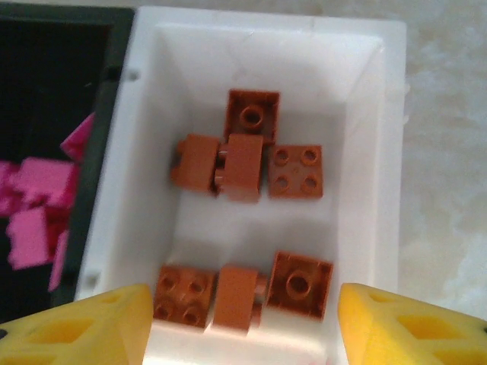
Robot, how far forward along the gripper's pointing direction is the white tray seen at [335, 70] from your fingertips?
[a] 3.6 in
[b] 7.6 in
a

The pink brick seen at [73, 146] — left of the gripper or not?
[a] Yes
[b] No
a

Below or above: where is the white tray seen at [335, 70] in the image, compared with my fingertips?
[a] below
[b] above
b

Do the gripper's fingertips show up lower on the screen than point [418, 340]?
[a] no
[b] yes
a

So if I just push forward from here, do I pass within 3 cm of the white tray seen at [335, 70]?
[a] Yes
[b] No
b

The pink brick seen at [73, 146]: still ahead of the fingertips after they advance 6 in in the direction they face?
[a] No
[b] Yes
a

